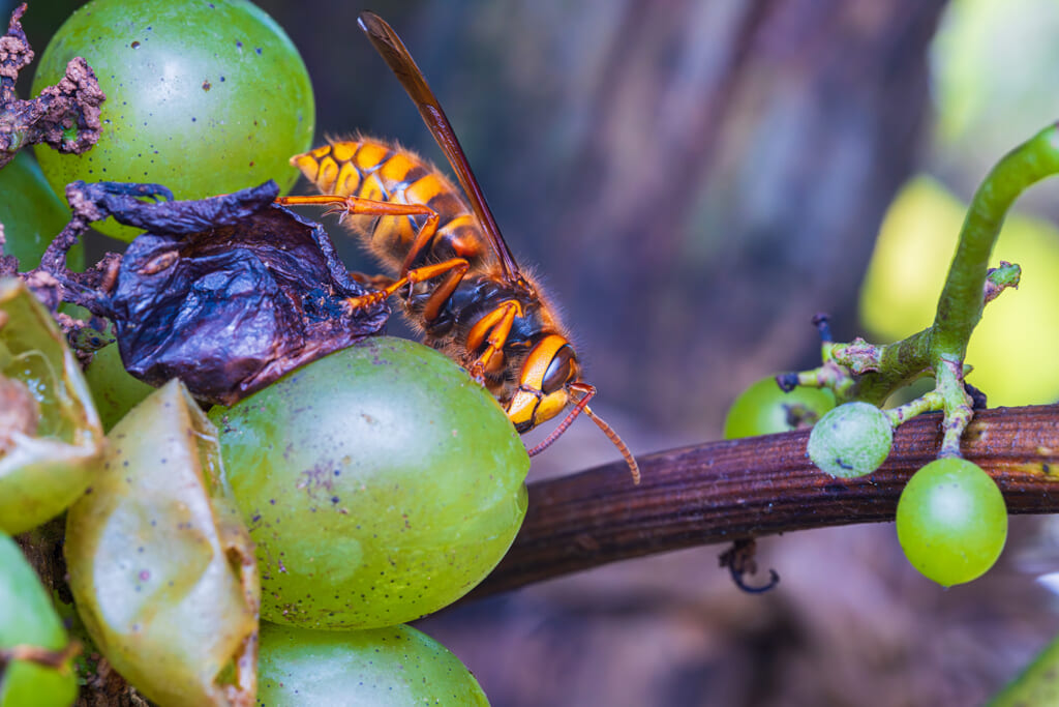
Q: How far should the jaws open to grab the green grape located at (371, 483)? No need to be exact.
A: 2 centimeters
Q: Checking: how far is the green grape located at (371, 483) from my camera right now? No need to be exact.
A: 9 centimeters
